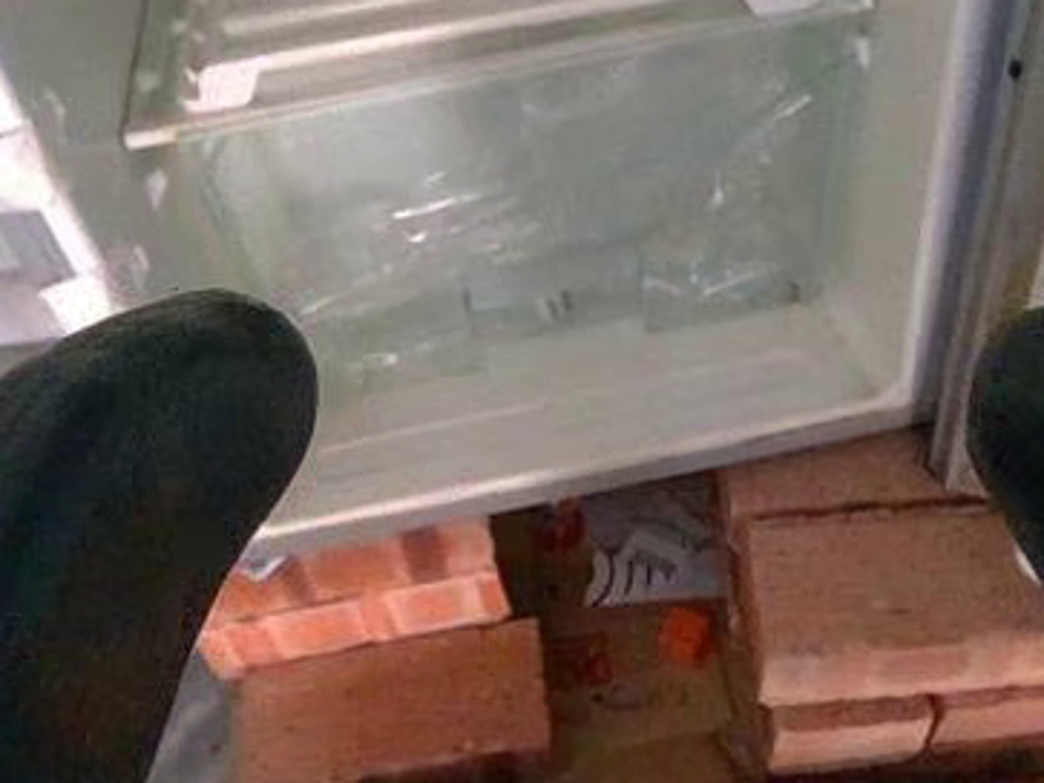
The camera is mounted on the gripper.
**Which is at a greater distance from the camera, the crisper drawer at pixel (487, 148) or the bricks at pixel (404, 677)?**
the bricks

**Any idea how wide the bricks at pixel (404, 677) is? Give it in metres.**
0.088 metres

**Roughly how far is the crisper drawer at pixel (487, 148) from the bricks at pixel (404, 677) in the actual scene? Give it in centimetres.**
37.2 centimetres

